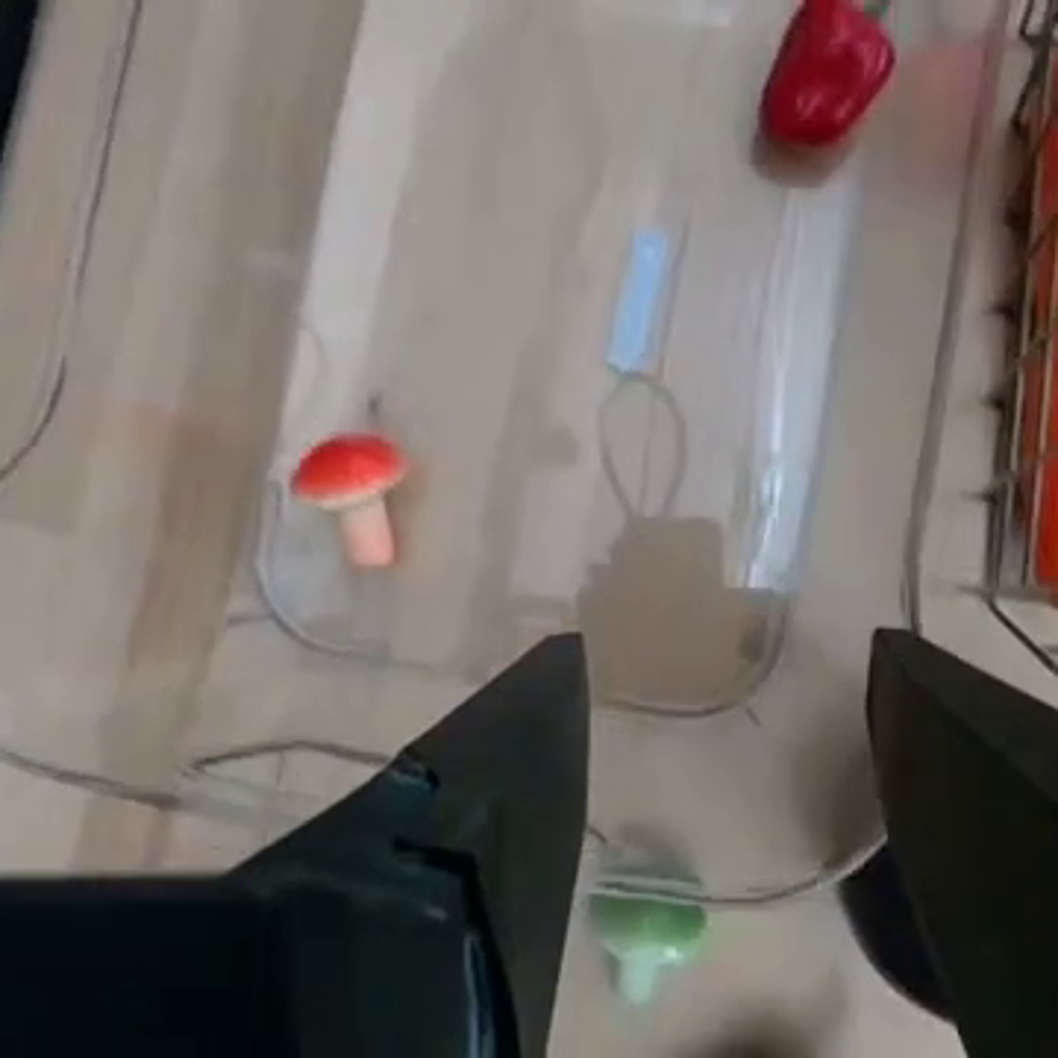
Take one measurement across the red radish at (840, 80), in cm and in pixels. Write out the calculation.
Actual size ≈ 2.8 cm
Endpoints: (776, 54), (877, 96)
Apparent size = √((877 - 776)² + (96 - 54)²) = 109 px
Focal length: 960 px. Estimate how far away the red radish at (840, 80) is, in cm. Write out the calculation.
Depth = focal length × actual size / apparent size = 960 × 2.8 / 109 = 24.7 cm
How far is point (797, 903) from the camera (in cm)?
25.1
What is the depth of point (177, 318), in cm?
26.4
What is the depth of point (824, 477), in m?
0.257
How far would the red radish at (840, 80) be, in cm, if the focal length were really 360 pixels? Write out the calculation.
Depth = focal length × actual size / apparent size = 360 × 2.8 / 109 = 9.2 cm
